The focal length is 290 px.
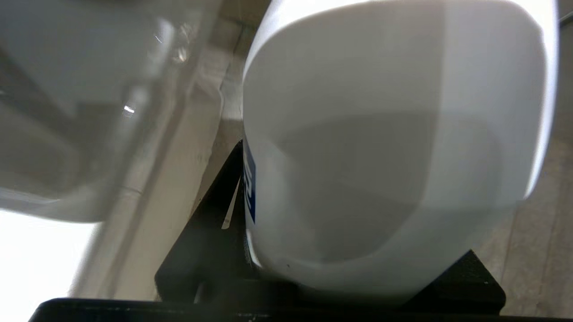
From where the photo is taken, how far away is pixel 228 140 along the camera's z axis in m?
0.557

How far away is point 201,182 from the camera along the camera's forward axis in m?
0.532
